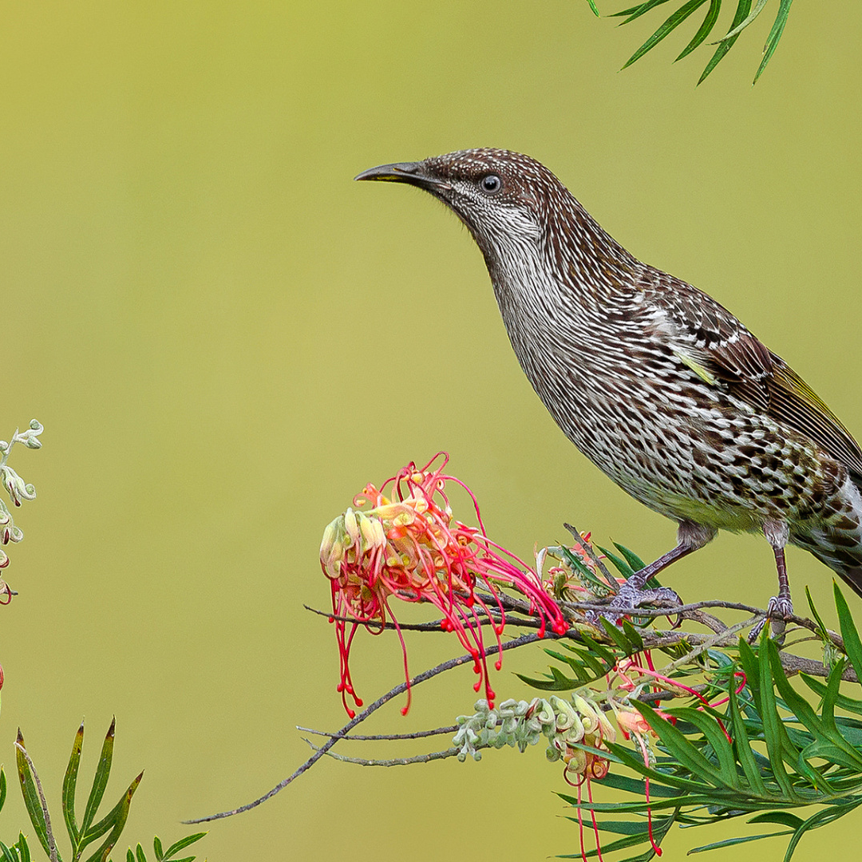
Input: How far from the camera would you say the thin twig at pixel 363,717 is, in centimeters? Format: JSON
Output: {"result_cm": 53.2}
